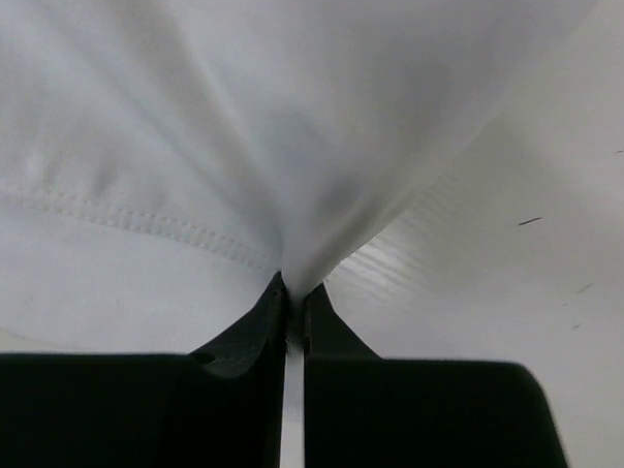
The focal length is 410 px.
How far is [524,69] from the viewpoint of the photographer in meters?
0.114

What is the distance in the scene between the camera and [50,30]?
0.346 feet

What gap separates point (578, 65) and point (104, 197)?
5.93 inches

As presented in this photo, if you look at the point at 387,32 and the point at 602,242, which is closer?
the point at 387,32

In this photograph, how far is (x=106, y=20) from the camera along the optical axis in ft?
0.341

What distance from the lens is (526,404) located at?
0.032 m

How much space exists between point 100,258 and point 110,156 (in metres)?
0.042

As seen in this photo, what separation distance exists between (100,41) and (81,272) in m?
0.085

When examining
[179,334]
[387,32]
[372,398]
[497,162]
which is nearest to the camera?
[372,398]

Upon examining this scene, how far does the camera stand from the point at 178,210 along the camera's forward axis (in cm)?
13.8

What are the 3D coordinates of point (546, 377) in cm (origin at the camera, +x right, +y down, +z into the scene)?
(11.4, 7.0, 19.6)

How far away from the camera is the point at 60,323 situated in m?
0.166

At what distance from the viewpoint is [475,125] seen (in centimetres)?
12.2

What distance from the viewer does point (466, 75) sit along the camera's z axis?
0.378 ft

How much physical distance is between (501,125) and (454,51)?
0.028 meters

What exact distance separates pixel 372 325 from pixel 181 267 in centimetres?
8.0

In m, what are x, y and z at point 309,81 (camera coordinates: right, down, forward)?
(-0.001, -0.043, 0.115)

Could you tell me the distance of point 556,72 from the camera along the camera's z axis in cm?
11.4

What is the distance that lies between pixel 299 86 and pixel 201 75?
2.8cm

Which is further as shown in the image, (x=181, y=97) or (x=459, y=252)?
(x=459, y=252)

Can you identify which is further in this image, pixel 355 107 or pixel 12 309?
pixel 12 309

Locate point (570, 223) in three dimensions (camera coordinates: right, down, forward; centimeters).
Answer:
(9.3, -0.4, 14.4)

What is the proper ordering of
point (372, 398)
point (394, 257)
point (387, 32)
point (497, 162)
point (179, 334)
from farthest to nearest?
point (179, 334), point (394, 257), point (497, 162), point (387, 32), point (372, 398)
